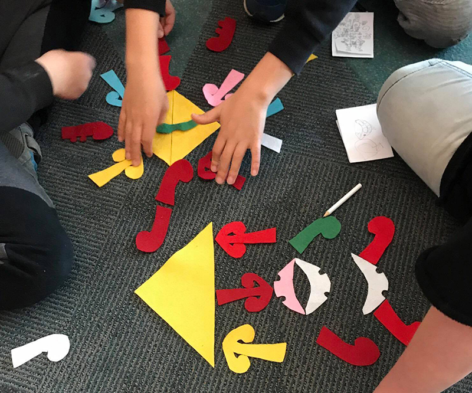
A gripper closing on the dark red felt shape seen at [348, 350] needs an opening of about 4 centimeters.
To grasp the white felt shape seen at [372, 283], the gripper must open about 3 centimeters.
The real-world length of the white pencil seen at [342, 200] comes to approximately 9 centimeters.
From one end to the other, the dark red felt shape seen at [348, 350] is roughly 10 centimeters.
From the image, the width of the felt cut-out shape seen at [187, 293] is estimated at 12 centimeters.
